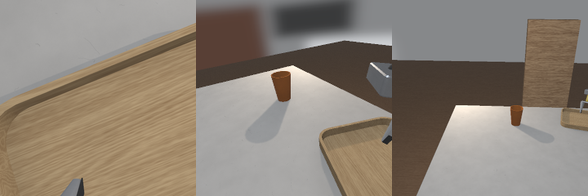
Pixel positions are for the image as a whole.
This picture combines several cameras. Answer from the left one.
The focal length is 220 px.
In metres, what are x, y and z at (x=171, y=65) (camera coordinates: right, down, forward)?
(0.061, -0.027, 0.177)

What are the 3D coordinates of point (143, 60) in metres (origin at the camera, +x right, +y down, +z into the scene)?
(0.039, -0.031, 0.182)

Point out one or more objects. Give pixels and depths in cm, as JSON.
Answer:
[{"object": "tray", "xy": [159, 118], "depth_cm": 17.3}]

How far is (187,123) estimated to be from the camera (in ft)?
0.553

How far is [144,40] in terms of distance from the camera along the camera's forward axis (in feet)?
0.614

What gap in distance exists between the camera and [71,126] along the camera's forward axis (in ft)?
0.606

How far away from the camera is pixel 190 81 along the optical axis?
17.3 cm

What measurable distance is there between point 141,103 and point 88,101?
0.044 meters

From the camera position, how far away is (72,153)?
7.15 inches

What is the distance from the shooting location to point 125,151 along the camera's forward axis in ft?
0.572

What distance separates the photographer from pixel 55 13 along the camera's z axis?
0.672 ft

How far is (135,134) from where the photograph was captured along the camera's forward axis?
17.5cm

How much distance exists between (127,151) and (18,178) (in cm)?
9.1

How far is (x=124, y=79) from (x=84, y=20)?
6.5cm
